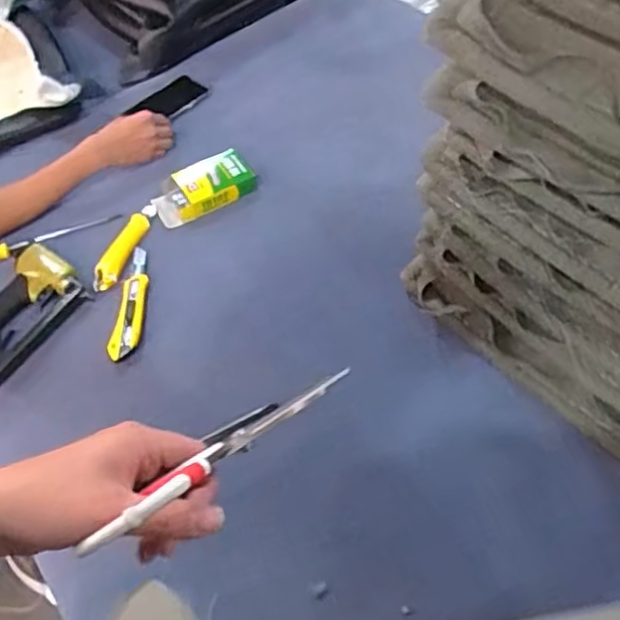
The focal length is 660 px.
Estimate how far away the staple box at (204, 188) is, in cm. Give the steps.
Edges: (155, 211), (250, 168)
Physical span parallel to the image plane ≈ 16.7 cm
Span in pixels = √((250 - 155)² + (211 - 168)²) = 104 px
Depth = focal length · physical span / span in pixels = 660 · 16.7 / 104 = 106.0 cm
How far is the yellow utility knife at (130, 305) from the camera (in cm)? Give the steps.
Edges: (144, 249), (115, 363)
Physical span parallel to the image plane ≈ 16.8 cm
Span in pixels = √((144 - 115)² + (363 - 249)²) = 118 px
Depth = focal length · physical span / span in pixels = 660 · 16.8 / 118 = 94.0 cm
